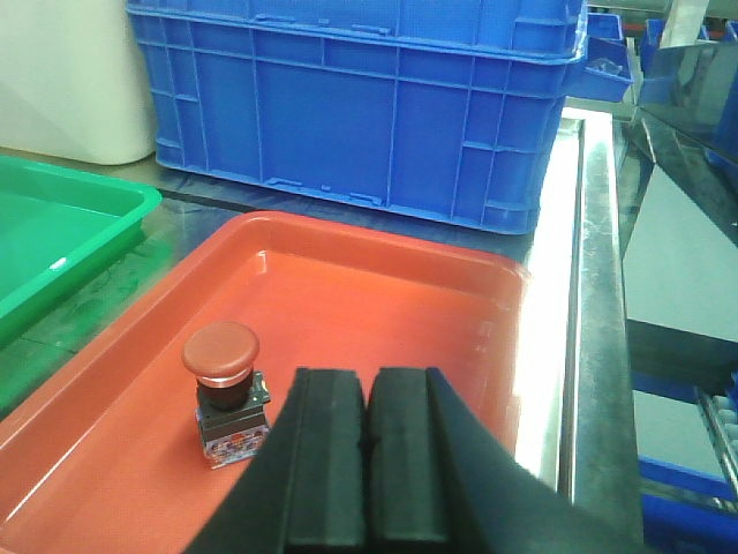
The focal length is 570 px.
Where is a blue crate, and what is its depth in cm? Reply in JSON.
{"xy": [429, 132], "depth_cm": 50.9}
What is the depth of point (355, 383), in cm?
10.6
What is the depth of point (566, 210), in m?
0.58
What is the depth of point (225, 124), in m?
0.57
